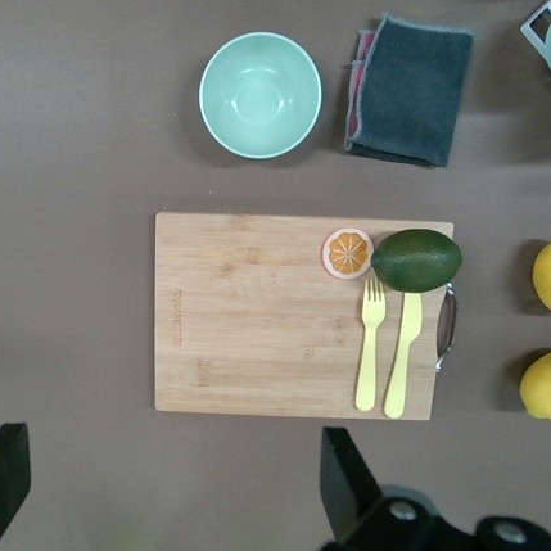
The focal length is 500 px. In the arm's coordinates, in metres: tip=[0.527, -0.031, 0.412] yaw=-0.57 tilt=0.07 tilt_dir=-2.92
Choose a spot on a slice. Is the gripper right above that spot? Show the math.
Slice: pixel (347, 249)
Going straight down, the gripper lands at: (215, 253)
Gap right in the image ≈ 0.144 m
Gap up in the image ≈ 0.005 m
Image right, in the arm's axes = (cos(yaw), sin(yaw)) = (cos(-0.57), sin(-0.57)) = (0.842, -0.540)
Image up, in the arm's axes = (-sin(yaw), cos(yaw)) = (0.540, 0.842)
Move = gap right × image right + gap up × image up = 0.144 × (0.842, -0.540) + 0.005 × (0.540, 0.842) = (0.124, -0.074) m
Target = tip + move = (0.527, -0.031) + (0.124, -0.074) = (0.651, -0.105) m
Length of the move = √(0.124² + (-0.074)²) = 0.144 m
Lined up (within 0.02 m)? 0.144 ≥ 0.02, so no
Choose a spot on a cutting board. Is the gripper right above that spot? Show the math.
Cutting board: pixel (258, 332)
Going straight down, the gripper lands at: (215, 253)
Gap right in the image ≈ 0.048 m
Gap up in the image ≈ -0.092 m
Image right, in the arm's axes = (cos(yaw), sin(yaw)) = (cos(-0.57), sin(-0.57)) = (0.842, -0.540)
Image up, in the arm's axes = (-sin(yaw), cos(yaw)) = (0.540, 0.842)
Move = gap right × image right + gap up × image up = 0.048 × (0.842, -0.540) + (-0.092) × (0.540, 0.842) = (-0.009, -0.103) m
Target = tip + move = (0.527, -0.031) + (-0.009, -0.103) = (0.518, -0.134) m
Length of the move = √((-0.009)² + (-0.103)²) = 0.103 m
Lined up (within 0.02 m)? 0.103 ≥ 0.02, so no
